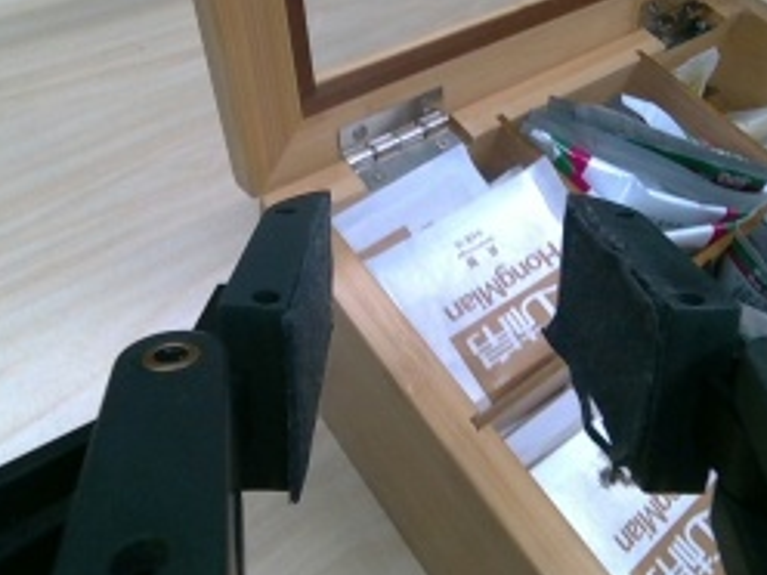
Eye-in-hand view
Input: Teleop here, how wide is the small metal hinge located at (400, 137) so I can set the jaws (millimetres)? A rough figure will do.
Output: Somewhere near 17 millimetres.
